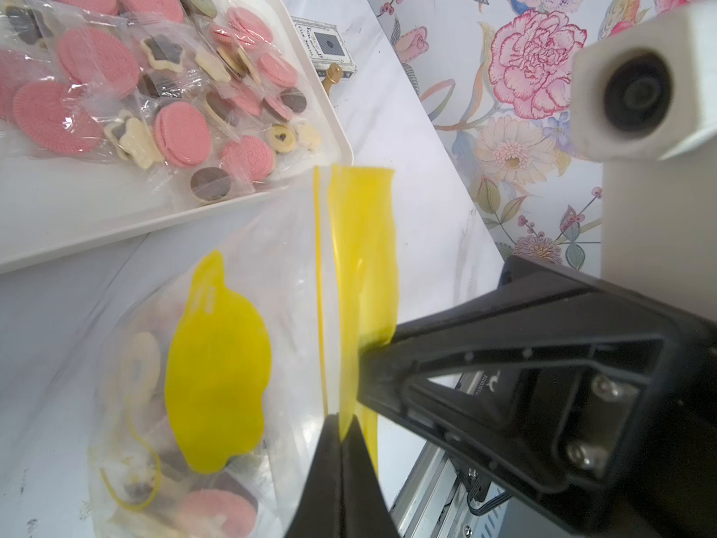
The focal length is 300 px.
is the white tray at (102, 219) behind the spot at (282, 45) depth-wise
No
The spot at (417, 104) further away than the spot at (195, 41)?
Yes
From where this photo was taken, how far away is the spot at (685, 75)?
0.071 m
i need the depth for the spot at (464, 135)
0.595 m
